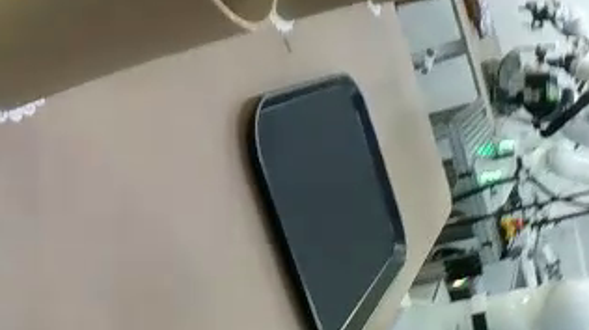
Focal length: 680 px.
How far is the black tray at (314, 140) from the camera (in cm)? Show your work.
Physical span ≈ 26.1 cm
Edge pixels: (295, 87), (366, 319)
Span in pixels = √((366 - 295)² + (319 - 87)²) = 243 px
Depth = focal length · physical span / span in pixels = 680 · 26.1 / 243 = 73.0 cm
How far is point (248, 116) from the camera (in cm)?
60.1
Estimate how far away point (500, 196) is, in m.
2.723
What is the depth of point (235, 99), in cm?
58.4
